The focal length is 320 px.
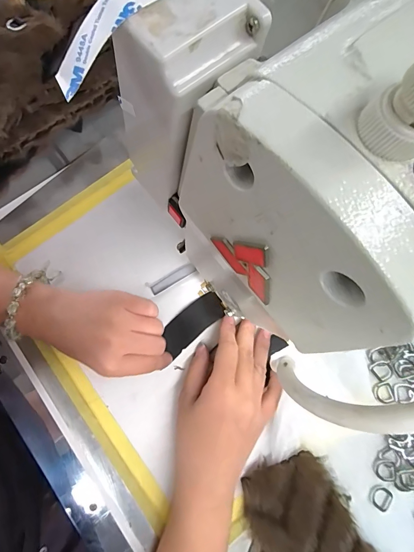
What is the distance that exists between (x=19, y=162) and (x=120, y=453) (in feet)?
1.14

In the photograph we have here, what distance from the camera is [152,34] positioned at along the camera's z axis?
10.8 centimetres

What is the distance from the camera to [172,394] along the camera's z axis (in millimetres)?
320

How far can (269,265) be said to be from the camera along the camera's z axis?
0.433 ft

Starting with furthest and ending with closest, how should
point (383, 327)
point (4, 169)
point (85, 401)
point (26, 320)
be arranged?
point (4, 169), point (85, 401), point (26, 320), point (383, 327)

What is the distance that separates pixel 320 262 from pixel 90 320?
202 millimetres

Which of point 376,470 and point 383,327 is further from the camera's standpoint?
point 376,470

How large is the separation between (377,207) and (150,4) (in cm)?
10.4

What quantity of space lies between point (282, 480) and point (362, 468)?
8.1cm

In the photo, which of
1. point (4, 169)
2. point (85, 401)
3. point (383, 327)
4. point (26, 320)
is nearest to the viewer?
point (383, 327)

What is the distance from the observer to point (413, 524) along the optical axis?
34.4 cm

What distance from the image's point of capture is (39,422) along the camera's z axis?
0.44m

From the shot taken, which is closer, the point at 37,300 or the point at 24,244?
the point at 37,300

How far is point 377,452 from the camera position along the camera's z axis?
348 mm

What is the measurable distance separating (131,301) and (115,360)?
0.164 feet

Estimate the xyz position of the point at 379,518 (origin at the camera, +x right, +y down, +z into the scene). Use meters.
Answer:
(0.147, 0.214, 0.339)

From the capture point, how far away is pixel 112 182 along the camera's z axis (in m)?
0.35

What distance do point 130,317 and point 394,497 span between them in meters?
0.29

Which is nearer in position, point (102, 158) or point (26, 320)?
point (26, 320)

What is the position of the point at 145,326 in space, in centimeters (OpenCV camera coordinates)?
(-5.6, 4.2, 27.6)

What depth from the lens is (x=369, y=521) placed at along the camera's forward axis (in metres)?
0.34

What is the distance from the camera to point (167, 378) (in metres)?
0.32

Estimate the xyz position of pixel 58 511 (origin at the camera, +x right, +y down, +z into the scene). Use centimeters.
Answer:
(-18.7, 28.7, 39.1)
